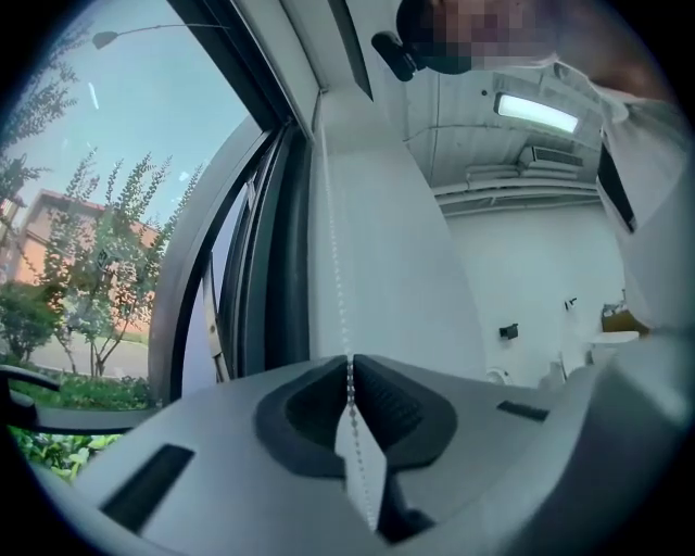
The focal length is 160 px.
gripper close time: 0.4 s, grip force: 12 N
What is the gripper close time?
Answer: 0.4 s
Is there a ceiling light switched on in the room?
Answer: Yes, a bright rectangular light is on at the ceiling.
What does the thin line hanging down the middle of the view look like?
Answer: A string of small beads
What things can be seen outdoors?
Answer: Bushes, an orange-pink building, a street lamp, sky
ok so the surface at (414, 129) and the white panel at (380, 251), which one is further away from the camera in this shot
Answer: surface at (414, 129)
